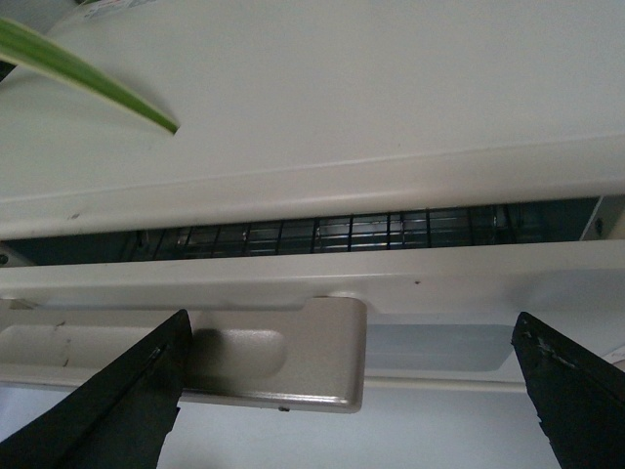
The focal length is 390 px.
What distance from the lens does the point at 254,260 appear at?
103mm

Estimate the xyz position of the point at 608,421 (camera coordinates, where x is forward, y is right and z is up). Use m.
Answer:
(0.071, 0.054, -0.034)

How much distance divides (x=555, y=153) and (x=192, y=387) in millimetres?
104

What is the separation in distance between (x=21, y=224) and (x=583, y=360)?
0.166 meters

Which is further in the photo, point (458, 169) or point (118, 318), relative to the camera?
point (118, 318)

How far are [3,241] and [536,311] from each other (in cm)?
18.1

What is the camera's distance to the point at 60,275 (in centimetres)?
12.1

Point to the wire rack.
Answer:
(322,232)

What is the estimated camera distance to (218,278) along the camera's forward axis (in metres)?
0.103

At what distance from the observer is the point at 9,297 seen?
0.132 meters

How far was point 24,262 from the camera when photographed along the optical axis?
15.2 centimetres

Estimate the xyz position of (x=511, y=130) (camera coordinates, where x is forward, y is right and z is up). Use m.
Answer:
(0.097, 0.050, 0.027)

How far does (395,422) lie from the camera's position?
243mm

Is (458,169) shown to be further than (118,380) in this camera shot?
Yes

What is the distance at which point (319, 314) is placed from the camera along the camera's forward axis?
9.9cm

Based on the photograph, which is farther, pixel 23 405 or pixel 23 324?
pixel 23 405

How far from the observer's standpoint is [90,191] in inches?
5.11

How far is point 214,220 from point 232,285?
22 millimetres
